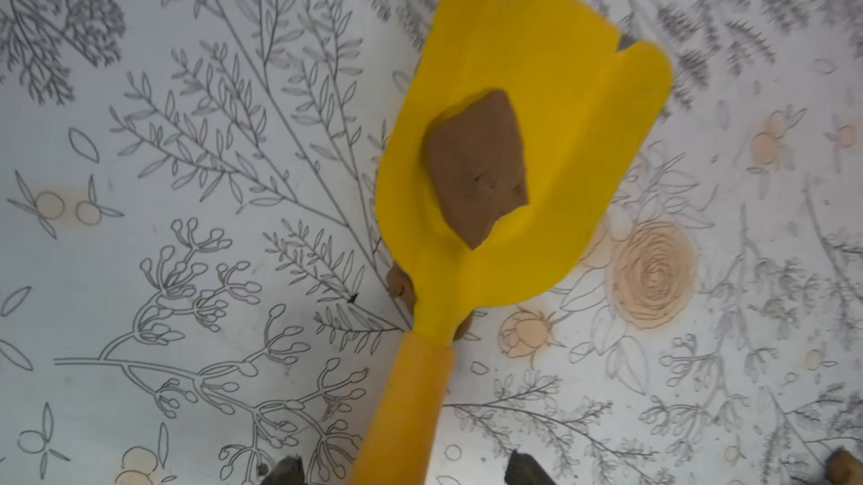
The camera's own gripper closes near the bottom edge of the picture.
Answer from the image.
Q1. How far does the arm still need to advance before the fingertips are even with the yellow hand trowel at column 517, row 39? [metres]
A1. About 0.051 metres along the axis.

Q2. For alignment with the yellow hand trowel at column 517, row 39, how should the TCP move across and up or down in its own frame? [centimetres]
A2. Move the gripper 3.3 centimetres to the right and 10.1 centimetres up.

